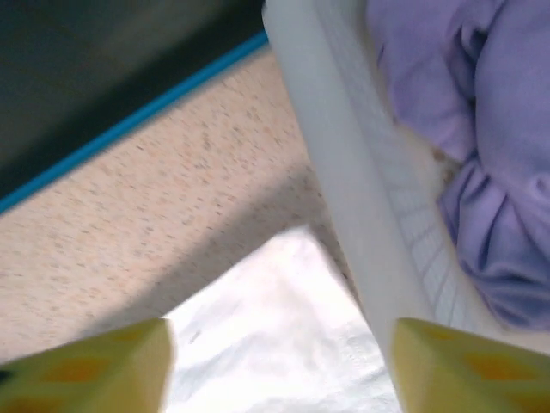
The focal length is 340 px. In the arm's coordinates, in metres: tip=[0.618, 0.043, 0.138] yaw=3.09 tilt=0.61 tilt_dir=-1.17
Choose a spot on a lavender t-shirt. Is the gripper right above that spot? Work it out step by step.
Lavender t-shirt: at (463, 129)
Where the gripper would land: (338, 282)
Gap right in the picture ≈ 0.062 m
Gap up in the picture ≈ 0.073 m
Picture right, in the arm's axes = (cos(yaw), sin(yaw)) = (cos(3.09), sin(3.09)) = (-0.999, 0.052)
Picture up, in the arm's axes = (-sin(yaw), cos(yaw)) = (-0.052, -0.999)
Move = gap right × picture right + gap up × picture up = 0.062 × (-0.999, 0.052) + 0.073 × (-0.052, -0.999) = (-0.066, -0.070) m
New position = tip + move = (0.618, 0.043) + (-0.066, -0.070) = (0.552, -0.027) m
Distance to move = √((-0.066)² + (-0.070)²) = 0.096 m
Lined up (within 0.02 m)? 0.096 ≥ 0.02, so no
